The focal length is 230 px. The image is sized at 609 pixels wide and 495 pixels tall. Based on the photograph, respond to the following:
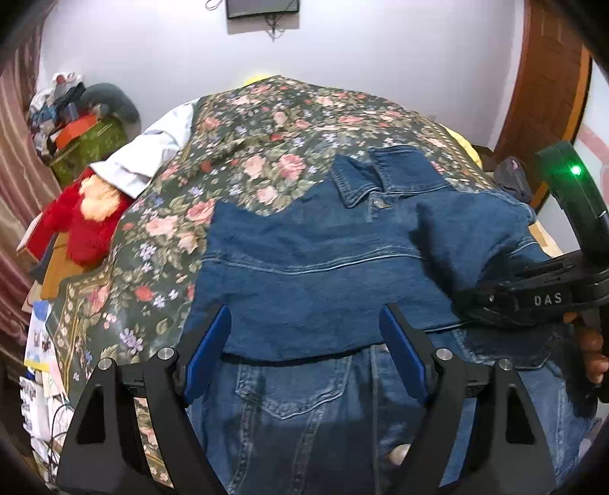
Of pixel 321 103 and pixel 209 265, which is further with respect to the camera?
pixel 321 103

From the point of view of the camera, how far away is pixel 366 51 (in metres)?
1.068

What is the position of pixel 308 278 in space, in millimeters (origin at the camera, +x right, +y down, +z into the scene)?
(5, 39, 271)

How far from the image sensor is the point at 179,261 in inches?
10.82

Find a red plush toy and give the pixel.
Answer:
(76,225)

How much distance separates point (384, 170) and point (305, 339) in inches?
10.33

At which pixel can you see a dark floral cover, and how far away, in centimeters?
(243, 152), 45.5 centimeters

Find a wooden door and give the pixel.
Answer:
(540, 83)

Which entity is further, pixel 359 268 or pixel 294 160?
pixel 294 160

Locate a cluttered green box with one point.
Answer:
(88, 144)

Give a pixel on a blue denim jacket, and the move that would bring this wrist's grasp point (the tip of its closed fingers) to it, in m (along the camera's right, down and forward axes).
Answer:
(304, 262), offset (0.000, -0.014, 0.154)

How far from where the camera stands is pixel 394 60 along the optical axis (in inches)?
43.75

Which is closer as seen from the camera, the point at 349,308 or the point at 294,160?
the point at 349,308

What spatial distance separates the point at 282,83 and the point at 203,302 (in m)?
0.701

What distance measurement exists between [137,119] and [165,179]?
139.7 cm

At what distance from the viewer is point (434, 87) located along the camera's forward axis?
1.256 m

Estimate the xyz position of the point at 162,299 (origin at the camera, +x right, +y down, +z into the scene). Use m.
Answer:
(-0.166, 0.063, 0.231)

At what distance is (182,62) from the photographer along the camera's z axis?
3.107 feet

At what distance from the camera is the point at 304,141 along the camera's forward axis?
0.416 meters

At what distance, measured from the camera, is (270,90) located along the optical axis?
599 millimetres

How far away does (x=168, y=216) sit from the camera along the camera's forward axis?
1.066 ft

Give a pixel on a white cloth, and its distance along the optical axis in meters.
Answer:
(152, 149), 0.469 meters

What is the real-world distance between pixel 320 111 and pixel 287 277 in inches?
21.62
